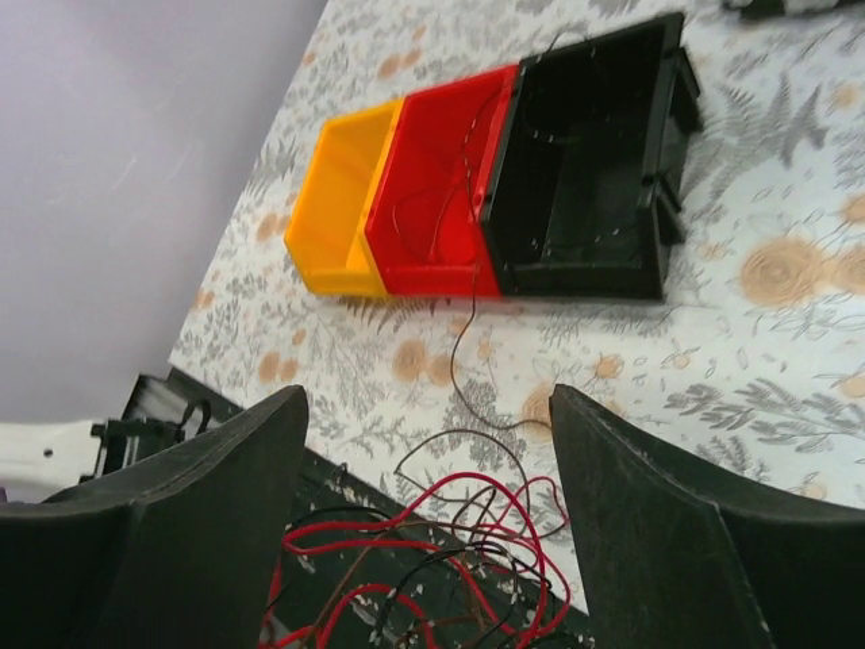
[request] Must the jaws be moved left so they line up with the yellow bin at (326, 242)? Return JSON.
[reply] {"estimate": true}
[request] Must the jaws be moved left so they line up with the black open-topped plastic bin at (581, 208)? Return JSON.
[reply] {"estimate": false}
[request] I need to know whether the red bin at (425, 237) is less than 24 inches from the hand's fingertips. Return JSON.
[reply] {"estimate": true}
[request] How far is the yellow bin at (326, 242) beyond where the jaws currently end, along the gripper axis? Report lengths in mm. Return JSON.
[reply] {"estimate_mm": 351}
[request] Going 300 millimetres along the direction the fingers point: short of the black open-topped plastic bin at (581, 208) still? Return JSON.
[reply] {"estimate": false}
